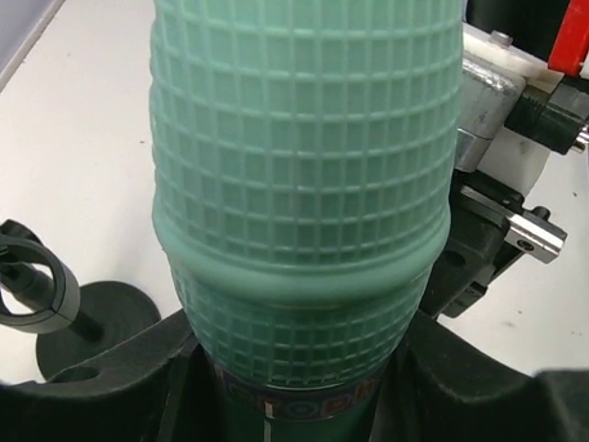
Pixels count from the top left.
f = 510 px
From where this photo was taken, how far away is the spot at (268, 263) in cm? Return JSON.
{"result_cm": 6.6}
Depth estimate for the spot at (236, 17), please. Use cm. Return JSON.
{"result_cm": 5.3}
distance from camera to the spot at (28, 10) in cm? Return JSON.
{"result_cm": 68.3}
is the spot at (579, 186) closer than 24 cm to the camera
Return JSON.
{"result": false}
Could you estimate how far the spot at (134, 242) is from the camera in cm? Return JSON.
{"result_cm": 52.7}
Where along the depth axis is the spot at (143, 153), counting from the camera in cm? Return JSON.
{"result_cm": 58.1}
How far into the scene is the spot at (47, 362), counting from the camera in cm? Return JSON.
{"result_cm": 45.7}
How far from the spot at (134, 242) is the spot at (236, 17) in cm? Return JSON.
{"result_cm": 50.1}
